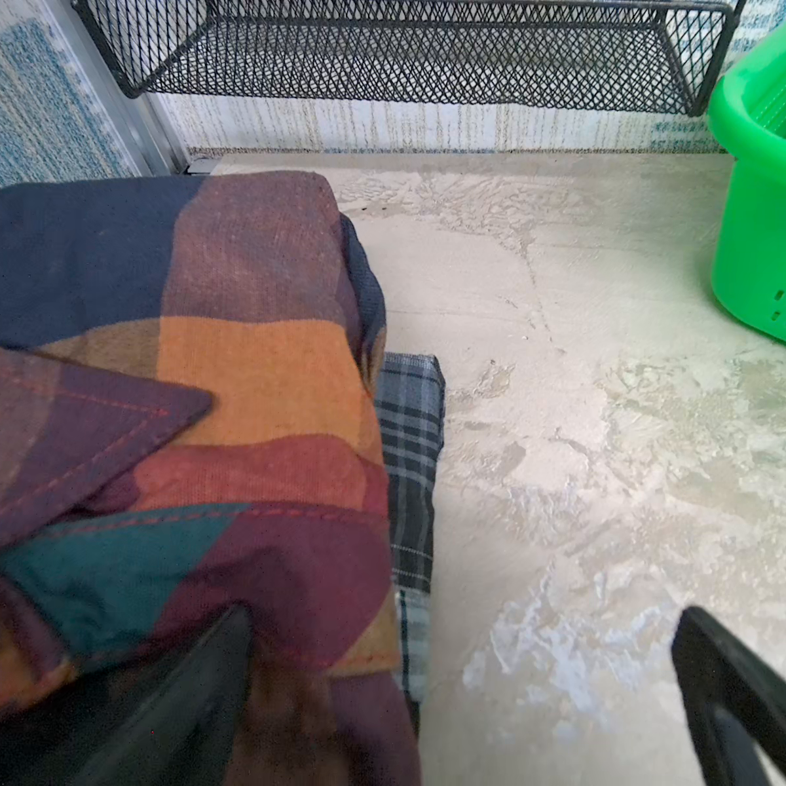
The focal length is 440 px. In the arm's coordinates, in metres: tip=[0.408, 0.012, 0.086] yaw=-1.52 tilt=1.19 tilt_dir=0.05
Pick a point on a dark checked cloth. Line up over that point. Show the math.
Dark checked cloth: at (409, 436)
Where the gripper would land: (459, 693)
Error right in the image ≈ -0.017 m
Error up in the image ≈ 0.074 m
Image right, in the arm's axes = (cos(yaw), sin(yaw)) = (cos(-1.52), sin(-1.52)) = (0.051, -0.999)
Image up, in the arm's axes = (-sin(yaw), cos(yaw)) = (0.999, 0.051)
Move = error right · image right + error up · image up = -0.017 · (0.051, -0.999) + 0.074 · (0.999, 0.051) = (0.073, 0.021) m
New position = tip + move = (0.408, 0.012) + (0.073, 0.021) = (0.481, 0.033) m
Length of the move = √(0.073² + 0.021²) = 0.076 m
Lined up already (within 0.02 m)? 0.076 ≥ 0.02, so no
